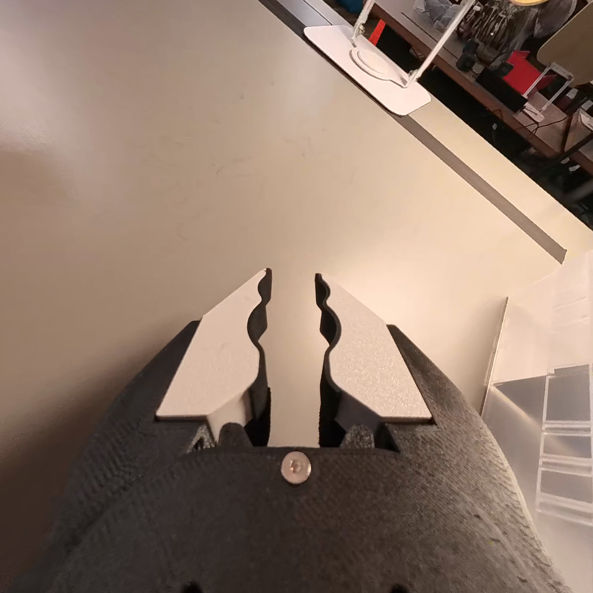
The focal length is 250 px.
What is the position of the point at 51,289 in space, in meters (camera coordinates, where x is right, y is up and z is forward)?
(-0.151, 0.004, 0.153)

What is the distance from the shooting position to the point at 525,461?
0.539ft

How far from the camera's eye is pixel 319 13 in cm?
48.1

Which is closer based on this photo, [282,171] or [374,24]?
[282,171]

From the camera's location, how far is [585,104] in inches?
59.17

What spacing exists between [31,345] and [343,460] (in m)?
0.181

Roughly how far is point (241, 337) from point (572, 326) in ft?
0.878

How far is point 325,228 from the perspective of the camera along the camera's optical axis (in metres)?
0.251

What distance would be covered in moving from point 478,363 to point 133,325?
298 millimetres

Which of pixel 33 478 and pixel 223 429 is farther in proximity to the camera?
pixel 33 478

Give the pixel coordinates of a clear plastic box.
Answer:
(545,385)

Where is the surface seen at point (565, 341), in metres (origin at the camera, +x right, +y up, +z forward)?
(0.213, -0.036, 0.197)

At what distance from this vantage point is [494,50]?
1388 millimetres

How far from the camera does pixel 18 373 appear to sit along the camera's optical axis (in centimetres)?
13.3

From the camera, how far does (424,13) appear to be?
4.743 feet

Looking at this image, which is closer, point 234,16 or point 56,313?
point 56,313

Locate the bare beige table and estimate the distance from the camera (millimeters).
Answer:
[160, 160], 220 millimeters

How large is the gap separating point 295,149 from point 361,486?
0.315 m

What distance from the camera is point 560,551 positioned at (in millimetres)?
123
